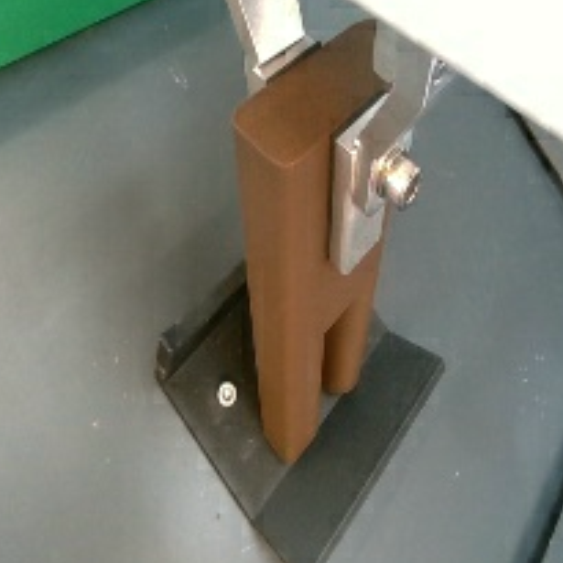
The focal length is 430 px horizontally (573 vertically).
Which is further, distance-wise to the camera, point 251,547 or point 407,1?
point 251,547

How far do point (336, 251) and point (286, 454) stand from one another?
110mm

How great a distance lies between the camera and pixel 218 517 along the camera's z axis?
0.726 feet

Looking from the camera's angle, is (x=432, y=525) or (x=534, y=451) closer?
(x=432, y=525)

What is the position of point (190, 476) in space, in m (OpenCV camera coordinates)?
(-0.047, 0.076, 0.222)

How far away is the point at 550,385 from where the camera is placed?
1.008ft

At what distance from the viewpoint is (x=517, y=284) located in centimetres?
32.0

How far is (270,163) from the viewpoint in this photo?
121 mm

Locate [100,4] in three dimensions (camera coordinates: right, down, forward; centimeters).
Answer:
(-10.6, -12.2, 25.6)

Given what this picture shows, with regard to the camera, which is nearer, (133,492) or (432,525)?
(133,492)

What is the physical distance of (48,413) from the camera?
8.27 inches

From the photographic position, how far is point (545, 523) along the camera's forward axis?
0.279 meters

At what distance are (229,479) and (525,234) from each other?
0.271 meters

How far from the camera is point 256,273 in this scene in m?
0.155

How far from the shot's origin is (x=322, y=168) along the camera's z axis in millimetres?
127

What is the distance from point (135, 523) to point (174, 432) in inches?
1.44

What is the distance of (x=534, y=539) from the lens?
27.4 cm

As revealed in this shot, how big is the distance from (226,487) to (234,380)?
4.2cm

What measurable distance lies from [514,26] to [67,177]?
0.761ft

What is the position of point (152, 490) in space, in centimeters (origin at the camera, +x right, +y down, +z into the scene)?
(-6.5, 7.9, 21.5)

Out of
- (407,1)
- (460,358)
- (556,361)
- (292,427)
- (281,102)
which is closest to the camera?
(407,1)

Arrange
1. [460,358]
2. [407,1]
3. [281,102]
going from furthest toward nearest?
[460,358] > [281,102] > [407,1]

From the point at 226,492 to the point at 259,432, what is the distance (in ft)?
0.094
